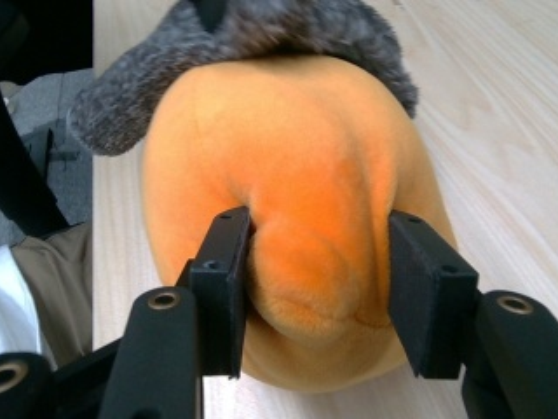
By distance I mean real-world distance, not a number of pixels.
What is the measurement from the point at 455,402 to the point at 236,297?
0.423 ft

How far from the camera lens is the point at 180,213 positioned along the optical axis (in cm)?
10.3

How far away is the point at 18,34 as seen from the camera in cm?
30.9

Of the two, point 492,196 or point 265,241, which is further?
point 492,196

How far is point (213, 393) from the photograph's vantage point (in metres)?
0.169

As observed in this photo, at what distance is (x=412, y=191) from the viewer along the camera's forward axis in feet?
0.363

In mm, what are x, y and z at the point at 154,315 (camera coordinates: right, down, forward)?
(-21, 18, 63)

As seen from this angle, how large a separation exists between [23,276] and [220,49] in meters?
0.270

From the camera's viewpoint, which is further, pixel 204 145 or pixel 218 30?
pixel 218 30

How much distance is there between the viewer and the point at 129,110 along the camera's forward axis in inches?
6.46

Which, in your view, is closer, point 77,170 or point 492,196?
point 492,196

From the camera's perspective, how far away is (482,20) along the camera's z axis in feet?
0.946

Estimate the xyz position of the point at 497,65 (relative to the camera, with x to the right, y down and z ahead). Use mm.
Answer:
(151, -99, 259)

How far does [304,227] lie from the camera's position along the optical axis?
8.8 centimetres

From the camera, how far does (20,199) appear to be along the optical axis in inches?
17.56

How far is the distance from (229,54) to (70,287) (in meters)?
0.253
